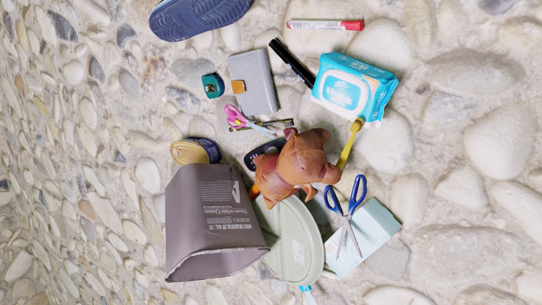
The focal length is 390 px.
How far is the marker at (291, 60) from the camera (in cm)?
72.8
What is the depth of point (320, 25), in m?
0.657
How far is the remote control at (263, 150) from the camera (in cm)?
84.3
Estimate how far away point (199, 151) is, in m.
0.962
